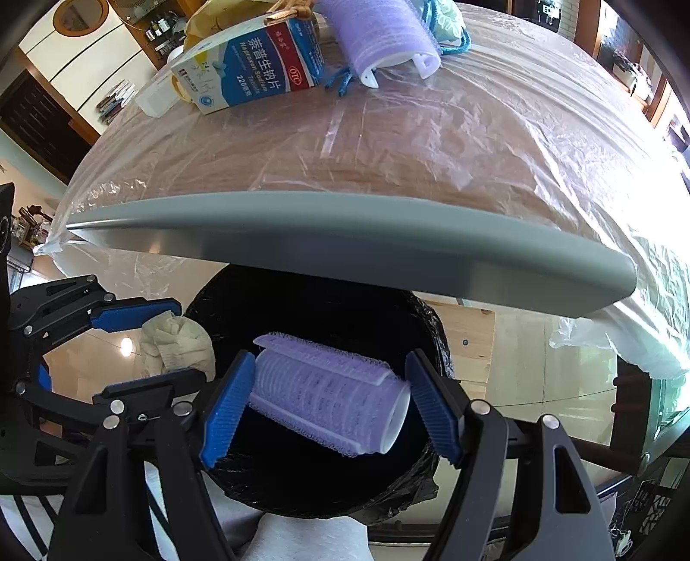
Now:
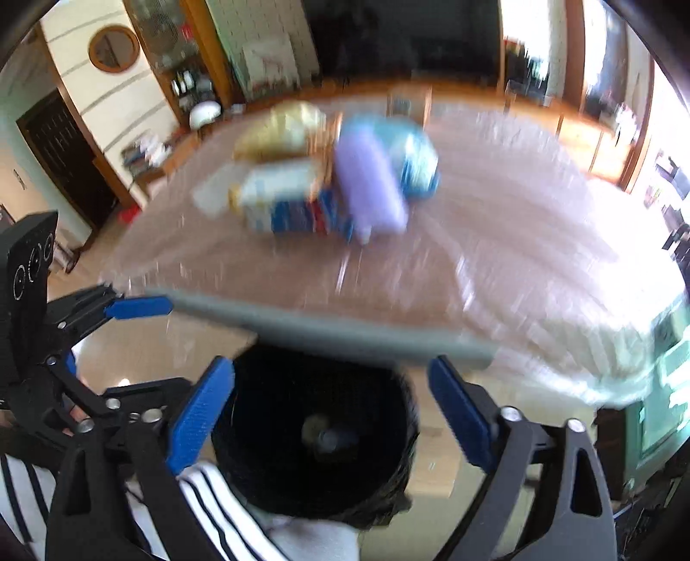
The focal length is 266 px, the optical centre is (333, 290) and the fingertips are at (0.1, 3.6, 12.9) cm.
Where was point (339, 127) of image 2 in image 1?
out of view
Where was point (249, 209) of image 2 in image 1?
[188, 77]
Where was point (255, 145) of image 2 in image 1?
[204, 10]
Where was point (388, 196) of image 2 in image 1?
[404, 14]
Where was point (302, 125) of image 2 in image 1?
out of view
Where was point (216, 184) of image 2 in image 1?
[164, 79]
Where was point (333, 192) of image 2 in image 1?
[313, 28]
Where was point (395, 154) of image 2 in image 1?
out of view
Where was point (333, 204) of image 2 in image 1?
[314, 46]
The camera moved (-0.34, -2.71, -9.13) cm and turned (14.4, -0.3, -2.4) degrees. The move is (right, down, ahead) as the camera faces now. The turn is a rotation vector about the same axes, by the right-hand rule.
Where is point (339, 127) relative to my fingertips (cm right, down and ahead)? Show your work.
Match in image 1: out of view, so can't triangulate
Depth ≈ 19.2 cm
Right of the camera ≈ 0.5 cm
Down from the camera ≈ -13.6 cm
Offset = (right, down, depth) − fingertips = (0.5, -13.6, 19.2) − (0.1, 3.6, 12.9) = (0.4, -17.2, 6.3) cm
Is that point where the fingertips would close? no
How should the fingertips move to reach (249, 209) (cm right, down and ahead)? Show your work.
Match in image 1: (188, 77)
Lens distortion: too large to triangulate
Depth ≈ 21.5 cm
Right of the camera ≈ -7.3 cm
Down from the camera ≈ -7.0 cm
Offset = (right, down, depth) − fingertips = (-7.3, -7.0, 21.5) − (0.1, 3.6, 12.9) = (-7.4, -10.6, 8.6) cm
Is that point where the fingertips would close? no
